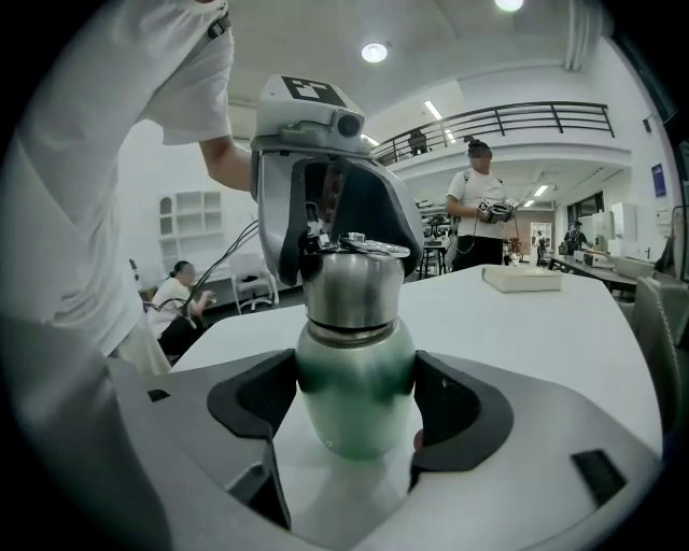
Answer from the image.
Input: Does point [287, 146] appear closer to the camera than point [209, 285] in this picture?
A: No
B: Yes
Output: B
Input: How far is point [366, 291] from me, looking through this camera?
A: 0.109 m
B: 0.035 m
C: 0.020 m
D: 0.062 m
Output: D
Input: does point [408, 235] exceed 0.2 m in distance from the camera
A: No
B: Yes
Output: A
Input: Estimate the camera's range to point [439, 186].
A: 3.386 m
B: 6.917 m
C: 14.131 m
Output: A
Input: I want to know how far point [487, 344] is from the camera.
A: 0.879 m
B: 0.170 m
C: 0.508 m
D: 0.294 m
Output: B
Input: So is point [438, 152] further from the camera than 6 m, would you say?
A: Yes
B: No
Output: B
